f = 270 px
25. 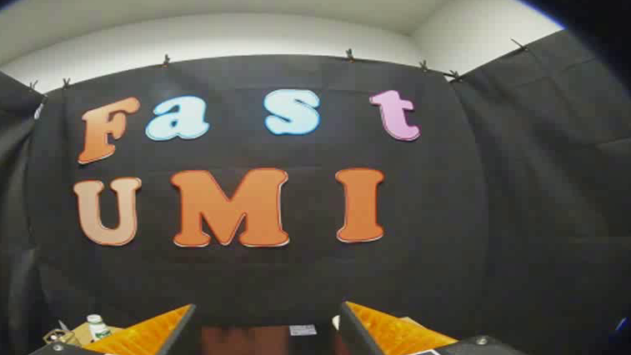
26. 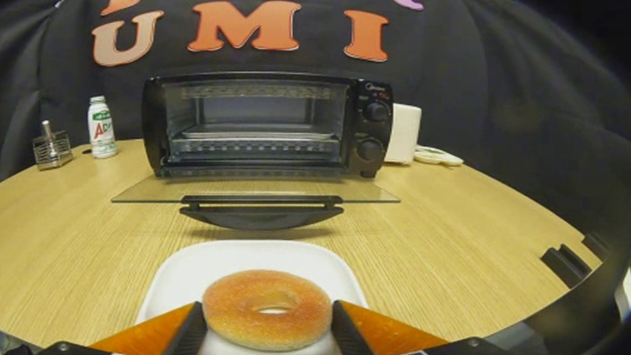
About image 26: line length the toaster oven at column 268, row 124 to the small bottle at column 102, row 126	41.6 cm
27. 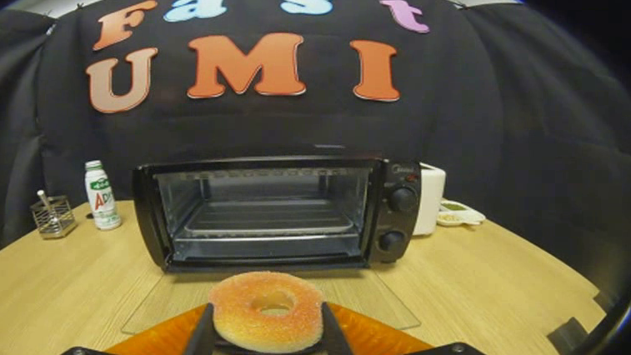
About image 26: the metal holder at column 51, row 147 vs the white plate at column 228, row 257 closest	the white plate
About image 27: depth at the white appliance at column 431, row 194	47.6 cm
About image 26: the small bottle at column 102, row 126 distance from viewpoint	50.5 cm
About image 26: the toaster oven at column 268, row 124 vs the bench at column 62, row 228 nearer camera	the bench
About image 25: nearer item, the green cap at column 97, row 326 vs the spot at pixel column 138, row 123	the green cap at column 97, row 326
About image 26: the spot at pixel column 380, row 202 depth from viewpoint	37.9 cm
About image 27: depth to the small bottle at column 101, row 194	48.0 cm
